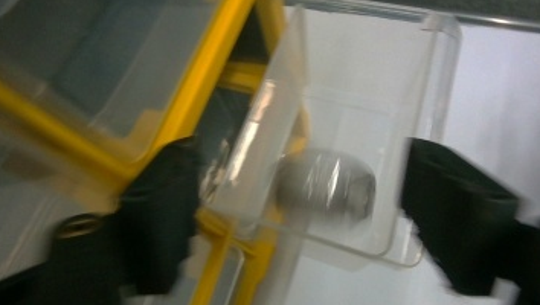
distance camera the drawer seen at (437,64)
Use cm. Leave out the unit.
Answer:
15.5
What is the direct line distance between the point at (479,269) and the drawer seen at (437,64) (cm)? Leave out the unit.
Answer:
11.1
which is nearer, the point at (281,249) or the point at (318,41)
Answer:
point at (318,41)
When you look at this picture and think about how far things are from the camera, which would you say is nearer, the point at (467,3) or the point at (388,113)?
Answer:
point at (388,113)
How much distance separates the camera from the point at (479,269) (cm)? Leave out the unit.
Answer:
7.2
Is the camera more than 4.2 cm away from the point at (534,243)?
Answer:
Yes.
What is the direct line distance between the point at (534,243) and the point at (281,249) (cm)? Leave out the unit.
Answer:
26.1
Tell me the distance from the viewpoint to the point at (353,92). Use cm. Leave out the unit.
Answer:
22.5
